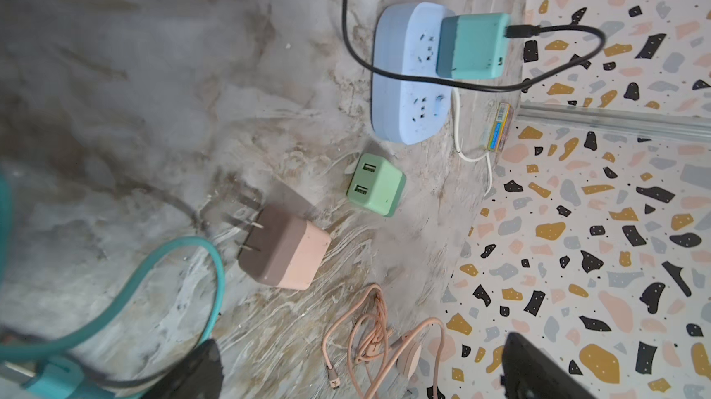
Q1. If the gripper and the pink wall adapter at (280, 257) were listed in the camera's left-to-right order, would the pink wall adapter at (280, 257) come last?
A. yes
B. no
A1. B.

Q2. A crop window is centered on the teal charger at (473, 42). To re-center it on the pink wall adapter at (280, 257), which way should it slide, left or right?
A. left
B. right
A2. A.

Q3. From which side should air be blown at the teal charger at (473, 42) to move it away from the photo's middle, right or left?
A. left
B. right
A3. A.

